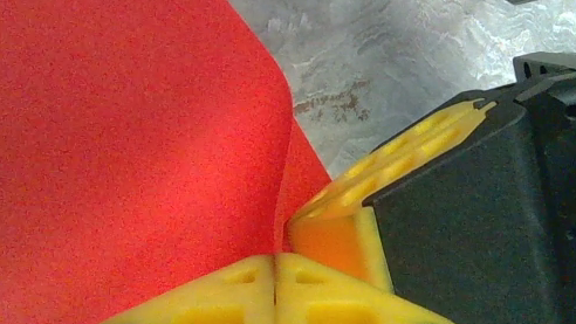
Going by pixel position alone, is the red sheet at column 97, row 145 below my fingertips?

no

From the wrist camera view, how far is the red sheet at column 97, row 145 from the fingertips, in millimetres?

56 mm

